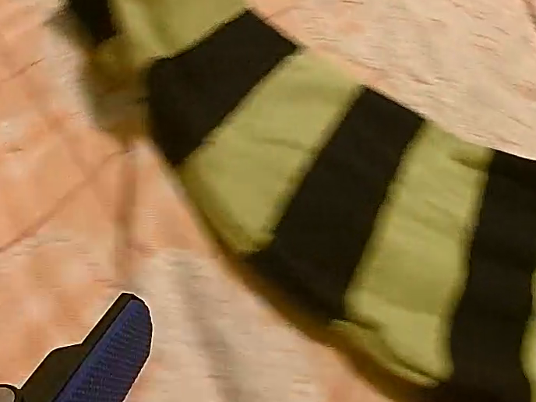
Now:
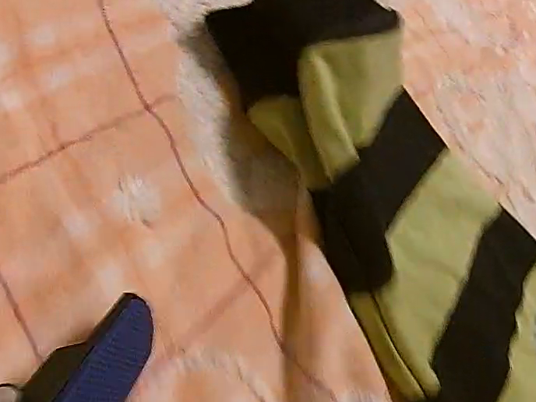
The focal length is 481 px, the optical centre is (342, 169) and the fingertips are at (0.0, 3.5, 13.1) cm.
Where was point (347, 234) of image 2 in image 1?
[169, 125]
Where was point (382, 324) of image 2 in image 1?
[213, 196]
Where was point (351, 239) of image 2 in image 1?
[174, 129]
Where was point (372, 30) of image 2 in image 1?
out of view
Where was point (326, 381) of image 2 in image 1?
[142, 242]
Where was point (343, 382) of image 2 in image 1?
[160, 242]
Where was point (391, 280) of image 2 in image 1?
[223, 159]
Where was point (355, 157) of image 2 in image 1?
[157, 59]
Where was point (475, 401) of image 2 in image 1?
[330, 262]
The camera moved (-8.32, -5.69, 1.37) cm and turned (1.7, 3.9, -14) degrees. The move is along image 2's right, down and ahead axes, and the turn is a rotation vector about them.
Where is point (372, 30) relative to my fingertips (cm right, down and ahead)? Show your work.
In image 1: out of view, so can't triangulate
Estimated depth ≈ 18.7 cm
Right of the camera ≈ 1.2 cm
Down from the camera ≈ -5.6 cm
Offset = (right, down, depth) - fingertips = (1.2, -5.6, 18.7) - (0.0, 3.5, 13.1) = (1.2, -9.1, 5.6) cm
Would the fingertips close on that exact spot? no
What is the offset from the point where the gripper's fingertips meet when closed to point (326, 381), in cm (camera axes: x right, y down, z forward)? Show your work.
In image 1: (142, 242)
Lens distortion: large, but it has little effect on this depth
With the camera's turn undone = (142, 242) rotated by (-1.7, -3.9, 14) degrees = (88, 203)
Disparity in x = 88 - 326 = -238 px
Pixels from centre = 88 - 342 = -254 px
Depth = (focal length × move right - pixels from centre × move ahead) / disparity = (481 × (-8.32) - (-254) × 1.37) / (-238) = (-4001.92 - (-347.98)) / (-238) = -3653.94 / (-238) = 15.4 cm
Right of the camera ≈ -0.6 cm
Down from the camera ≈ 7.2 cm
Offset = (right, down, depth) - fingertips = (-0.6, 7.2, 15.4) - (0.0, 3.5, 13.1) = (-0.6, 3.7, 2.3) cm
Would the fingertips close on that exact spot? no
